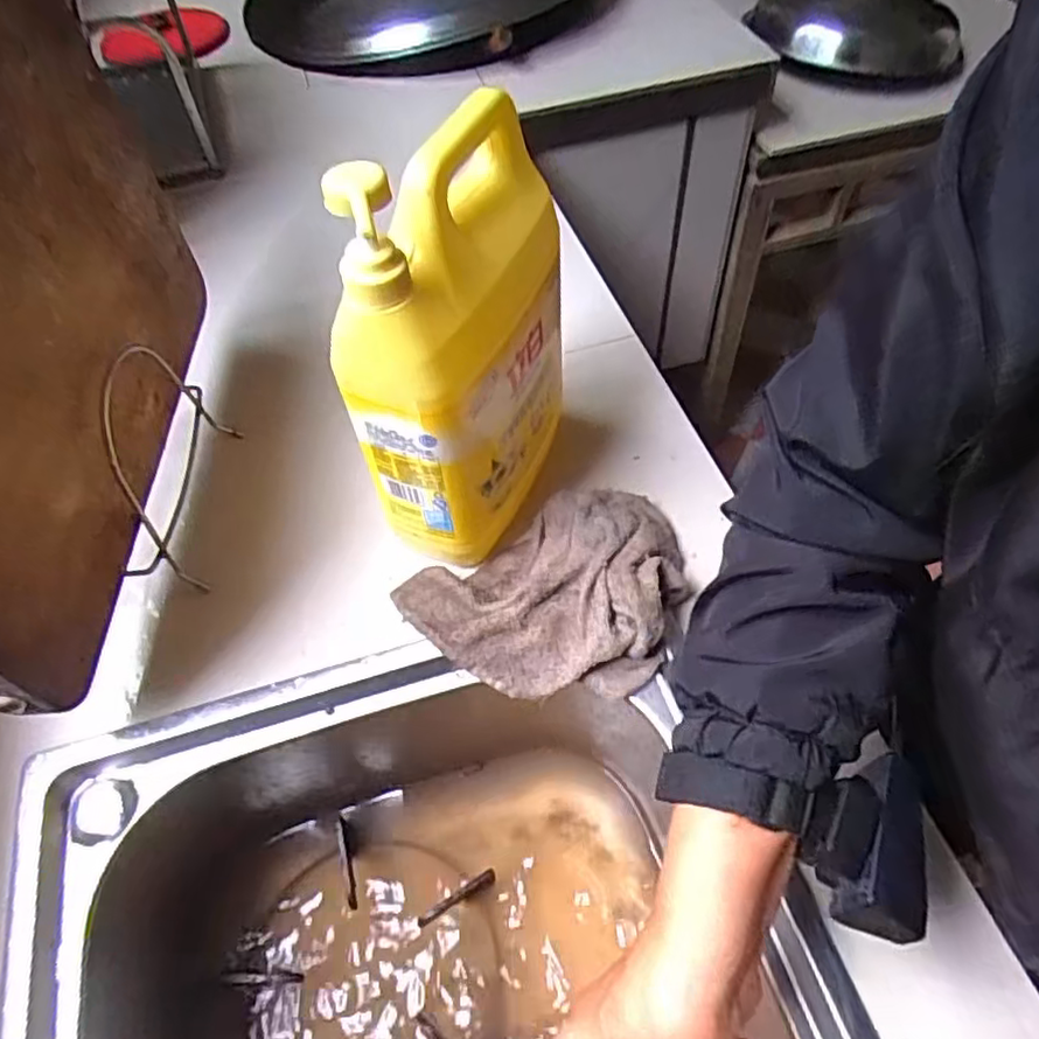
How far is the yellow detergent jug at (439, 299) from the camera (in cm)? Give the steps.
Edge pixels: (451, 113), (474, 565)
Real span ≈ 28.2 cm
Span in pixels = sqrt((474 - 451)^2 + (565 - 113)^2) = 453 px
Focal length ≈ 740 px
Depth = focal length * real span / span in pixels = 740 * 28.2 / 453 = 46.1 cm
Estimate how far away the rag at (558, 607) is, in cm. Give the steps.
Edge pixels: (392, 593), (691, 593)
Real span ≈ 20.5 cm
Span in pixels = 691 - 392 = 299 px
Depth = focal length * real span / span in pixels = 740 * 20.5 / 299 = 50.7 cm
